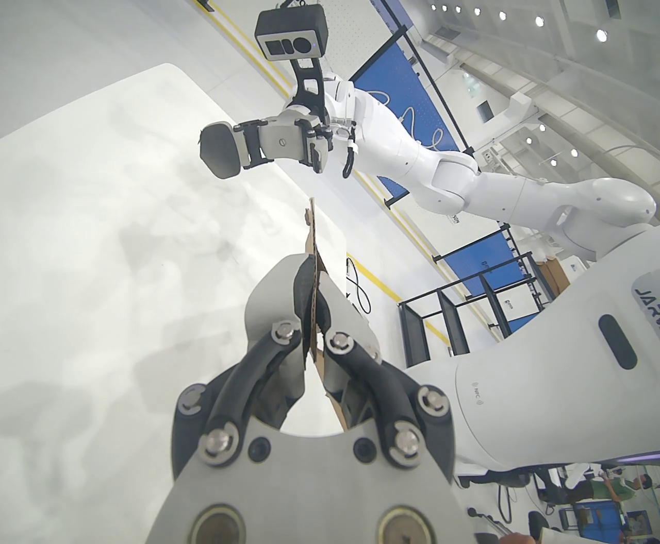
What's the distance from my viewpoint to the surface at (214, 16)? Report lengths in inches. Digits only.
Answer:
80
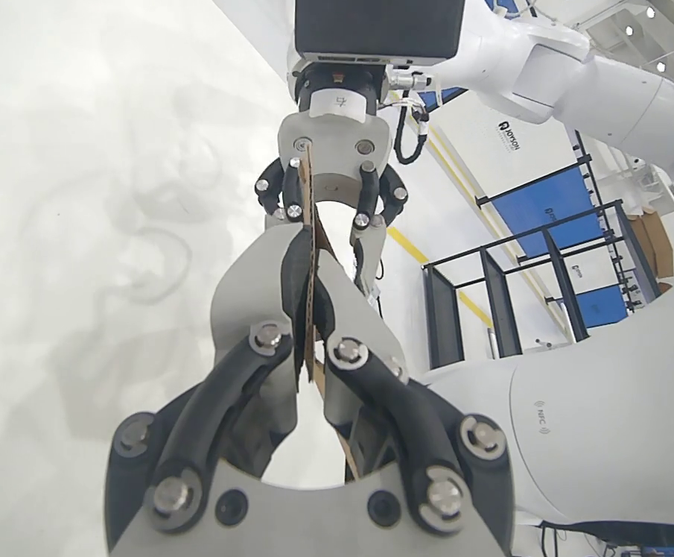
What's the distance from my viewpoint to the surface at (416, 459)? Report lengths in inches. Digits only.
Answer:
3
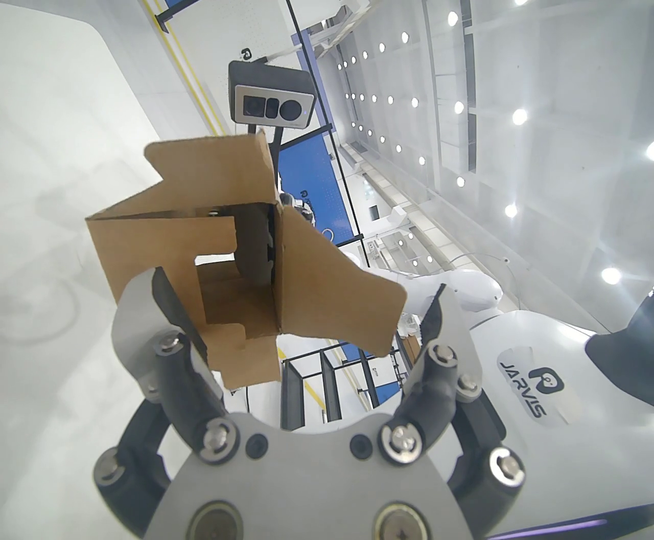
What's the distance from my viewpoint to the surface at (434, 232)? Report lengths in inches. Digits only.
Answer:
215
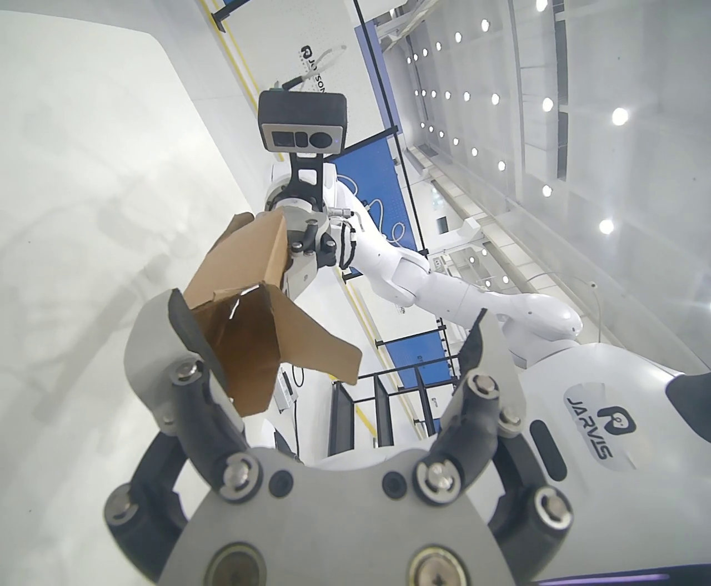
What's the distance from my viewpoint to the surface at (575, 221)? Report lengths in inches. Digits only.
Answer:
152
